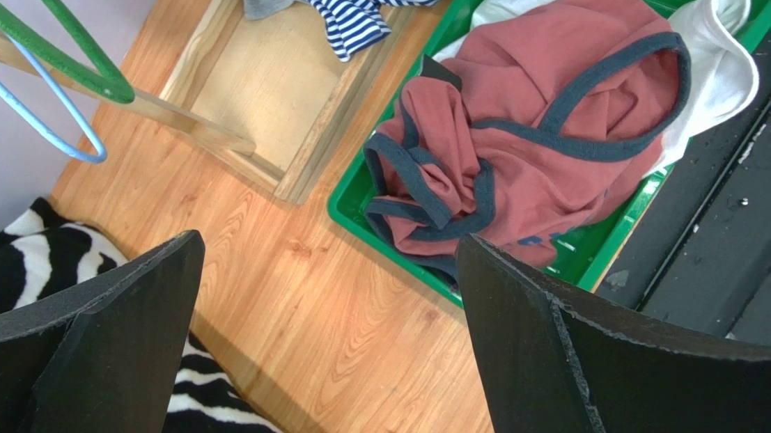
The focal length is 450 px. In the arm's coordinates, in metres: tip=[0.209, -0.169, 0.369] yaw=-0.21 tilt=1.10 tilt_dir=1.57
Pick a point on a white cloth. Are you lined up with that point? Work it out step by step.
White cloth: at (710, 19)
Going straight down, the gripper lands at: (460, 264)
Gap right in the picture: about 0.211 m
Gap up in the picture: about 0.189 m
Picture right, in the arm's axes = (cos(yaw), sin(yaw)) = (cos(-0.21), sin(-0.21)) = (0.978, -0.208)
Picture up, in the arm's axes = (-sin(yaw), cos(yaw)) = (0.208, 0.978)
Move = gap right * picture right + gap up * picture up = 0.211 * (0.978, -0.208) + 0.189 * (0.208, 0.978) = (0.246, 0.141) m
Target = tip + move = (0.209, -0.169) + (0.246, 0.141) = (0.455, -0.028) m
Distance to move = sqrt(0.246^2 + 0.141^2) = 0.284 m
Lined up (within 0.02 m)? 0.284 >= 0.02, so no
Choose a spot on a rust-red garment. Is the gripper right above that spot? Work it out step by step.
Rust-red garment: at (515, 148)
Going straight down, the gripper lands at: (460, 264)
Gap right in the picture: about 0.062 m
Gap up in the picture: about 0.090 m
Picture right, in the arm's axes = (cos(yaw), sin(yaw)) = (cos(-0.21), sin(-0.21)) = (0.978, -0.208)
Picture up, in the arm's axes = (-sin(yaw), cos(yaw)) = (0.208, 0.978)
Move = gap right * picture right + gap up * picture up = 0.062 * (0.978, -0.208) + 0.090 * (0.208, 0.978) = (0.079, 0.075) m
Target = tip + move = (0.209, -0.169) + (0.079, 0.075) = (0.288, -0.094) m
Distance to move = sqrt(0.079^2 + 0.075^2) = 0.109 m
Lined up (within 0.02 m)? 0.109 >= 0.02, so no
